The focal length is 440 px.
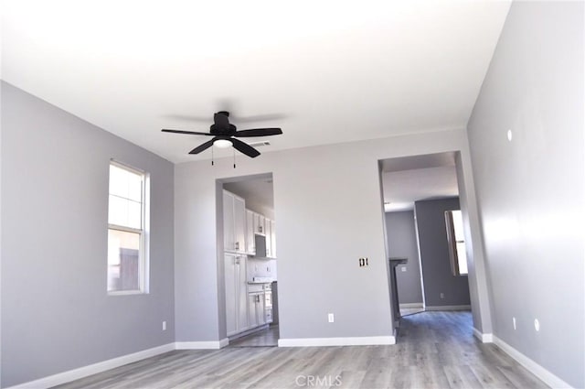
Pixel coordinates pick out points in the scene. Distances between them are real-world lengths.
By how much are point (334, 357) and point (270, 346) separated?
1309 mm

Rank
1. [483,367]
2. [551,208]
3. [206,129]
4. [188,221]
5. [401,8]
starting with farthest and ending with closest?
1. [188,221]
2. [206,129]
3. [483,367]
4. [401,8]
5. [551,208]

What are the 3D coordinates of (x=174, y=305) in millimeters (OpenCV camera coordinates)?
(-1624, 1518, 6035)

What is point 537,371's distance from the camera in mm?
3244

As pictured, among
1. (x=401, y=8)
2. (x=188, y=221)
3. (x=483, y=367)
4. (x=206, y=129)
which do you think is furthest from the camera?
(x=188, y=221)

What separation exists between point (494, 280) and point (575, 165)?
278 cm

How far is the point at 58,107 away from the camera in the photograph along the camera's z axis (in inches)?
172

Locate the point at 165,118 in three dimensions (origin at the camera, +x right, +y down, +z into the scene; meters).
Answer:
(-1.39, -0.83, 4.82)

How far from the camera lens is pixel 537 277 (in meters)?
3.00

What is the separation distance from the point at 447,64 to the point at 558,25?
5.52ft

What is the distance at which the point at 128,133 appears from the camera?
17.0 feet

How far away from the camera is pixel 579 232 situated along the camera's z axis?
7.20ft

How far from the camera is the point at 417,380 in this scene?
11.2 feet

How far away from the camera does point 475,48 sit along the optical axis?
3.62 metres

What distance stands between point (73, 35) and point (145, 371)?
3.18m

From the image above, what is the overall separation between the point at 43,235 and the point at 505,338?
14.8 ft

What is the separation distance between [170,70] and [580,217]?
318 centimetres

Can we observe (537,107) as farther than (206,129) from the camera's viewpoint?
No

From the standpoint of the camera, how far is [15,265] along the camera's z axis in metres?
3.69

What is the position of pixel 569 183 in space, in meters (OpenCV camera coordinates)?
(1.44, -0.06, 2.29)

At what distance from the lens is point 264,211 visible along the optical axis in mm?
9375

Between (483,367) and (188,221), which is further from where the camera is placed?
(188,221)

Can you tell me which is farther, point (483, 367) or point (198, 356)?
point (198, 356)
